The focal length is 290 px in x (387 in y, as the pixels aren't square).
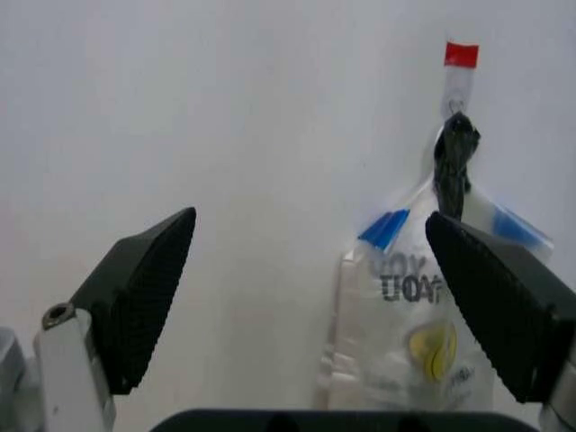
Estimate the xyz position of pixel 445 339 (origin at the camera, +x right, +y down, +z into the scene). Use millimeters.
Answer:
(249, 141, 457)

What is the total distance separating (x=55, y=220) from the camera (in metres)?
0.457

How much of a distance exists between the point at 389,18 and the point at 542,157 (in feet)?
1.031

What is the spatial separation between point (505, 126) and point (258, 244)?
42.5 centimetres

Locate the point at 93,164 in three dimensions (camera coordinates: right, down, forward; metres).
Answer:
(-0.297, -0.064, 0.445)

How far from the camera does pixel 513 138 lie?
1.561ft

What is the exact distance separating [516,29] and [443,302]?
33.5 cm

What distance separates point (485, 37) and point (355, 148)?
0.235 meters

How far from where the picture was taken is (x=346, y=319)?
18.72 inches

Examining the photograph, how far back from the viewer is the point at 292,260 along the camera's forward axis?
48.3 cm

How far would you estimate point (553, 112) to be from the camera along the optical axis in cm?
47.4

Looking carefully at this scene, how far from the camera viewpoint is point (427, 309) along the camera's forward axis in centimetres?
45.1

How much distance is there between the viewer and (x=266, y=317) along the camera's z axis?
49.8cm

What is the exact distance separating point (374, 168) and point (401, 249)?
104mm

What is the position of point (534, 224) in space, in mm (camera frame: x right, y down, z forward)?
(428, 6, 505)

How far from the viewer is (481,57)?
45.1 centimetres

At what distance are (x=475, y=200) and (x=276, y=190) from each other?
326 mm

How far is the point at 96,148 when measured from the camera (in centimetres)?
44.1
